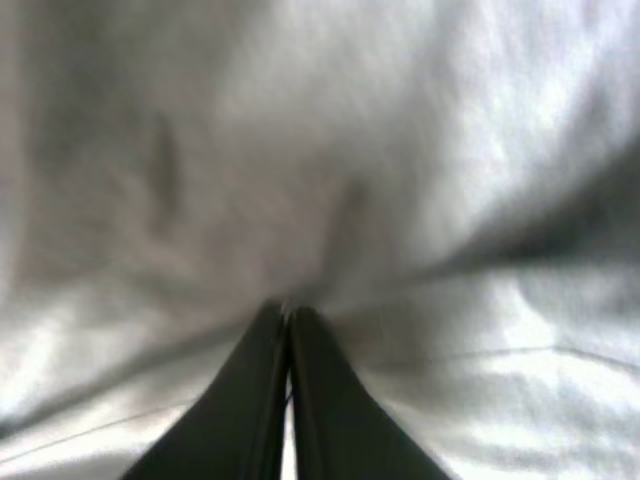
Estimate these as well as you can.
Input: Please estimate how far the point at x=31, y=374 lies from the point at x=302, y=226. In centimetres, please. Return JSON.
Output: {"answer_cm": 11.3}
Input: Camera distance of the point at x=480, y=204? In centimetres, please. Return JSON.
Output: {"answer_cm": 9.1}
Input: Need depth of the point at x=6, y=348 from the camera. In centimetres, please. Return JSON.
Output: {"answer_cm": 14.2}
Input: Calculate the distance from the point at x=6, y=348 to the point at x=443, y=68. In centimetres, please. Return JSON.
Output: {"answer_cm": 16.1}
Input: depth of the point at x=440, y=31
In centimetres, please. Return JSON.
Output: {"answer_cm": 8.2}
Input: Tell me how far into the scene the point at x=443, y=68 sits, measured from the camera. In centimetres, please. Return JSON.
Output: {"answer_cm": 8.5}
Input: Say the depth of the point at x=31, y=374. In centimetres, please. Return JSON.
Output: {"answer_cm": 14.0}
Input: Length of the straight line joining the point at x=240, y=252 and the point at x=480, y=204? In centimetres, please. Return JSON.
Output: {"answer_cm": 5.5}
